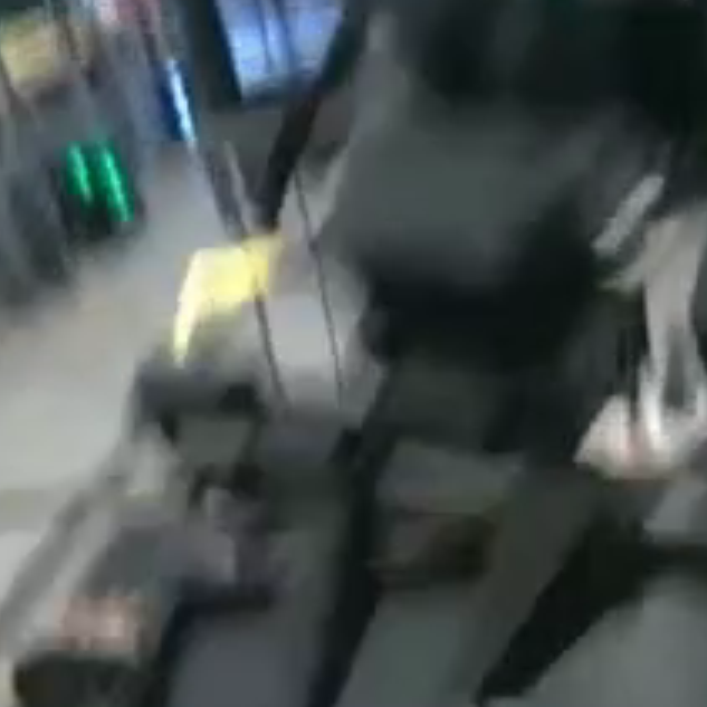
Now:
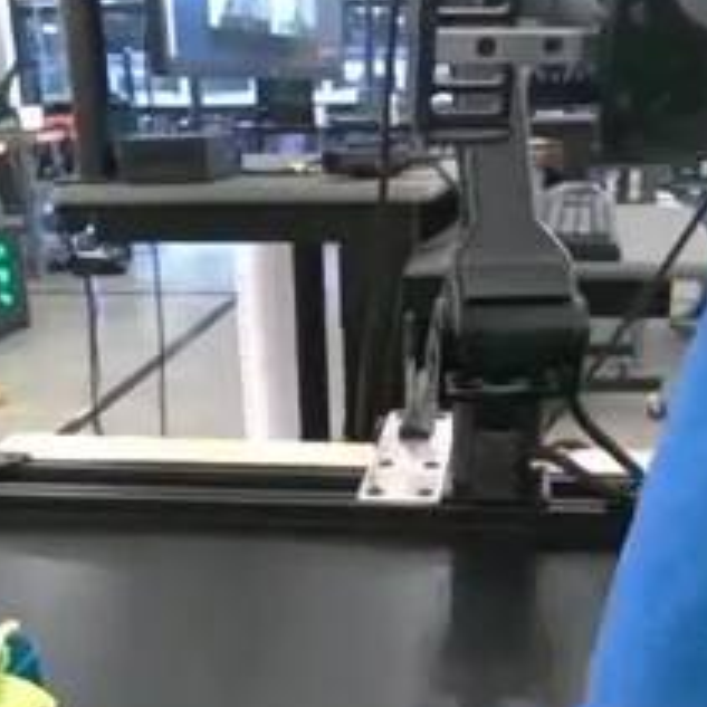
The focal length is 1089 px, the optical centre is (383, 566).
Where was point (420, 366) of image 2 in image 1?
[695, 345]
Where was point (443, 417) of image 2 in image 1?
out of view
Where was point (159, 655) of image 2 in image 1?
out of view
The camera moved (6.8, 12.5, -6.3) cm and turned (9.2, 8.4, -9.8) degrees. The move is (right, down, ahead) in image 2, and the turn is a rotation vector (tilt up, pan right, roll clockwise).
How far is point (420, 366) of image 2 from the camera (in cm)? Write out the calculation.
Same point in image 1: (695, 345)
Lens distortion: small
Corrected for the turn = (695, 345) rotated by (-9.2, -8.4, 9.8) degrees = (542, 566)
Disparity in y = 566 − 366 = 200 px
Pixels from centre = 566 − 566 = 0 px
Depth = (focal length × move down − pixels from centre × move ahead) / disparity = (1089 × 12.5 − 0 × (-6.3)) / 200 = (13612.5 − 0) / 200 = 13612.5 / 200 = 68.1 cm
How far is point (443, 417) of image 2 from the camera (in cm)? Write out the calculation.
Same point in image 1: out of view, so can't triangulate
Estimated depth ≈ 75.9 cm
